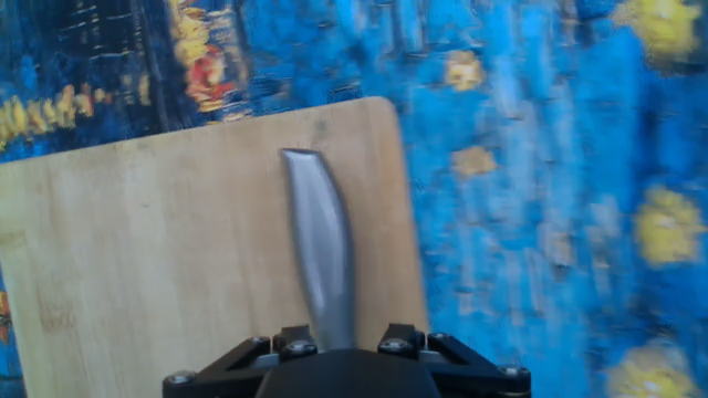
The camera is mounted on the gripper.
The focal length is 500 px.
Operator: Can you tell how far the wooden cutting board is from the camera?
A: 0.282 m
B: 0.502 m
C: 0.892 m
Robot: A
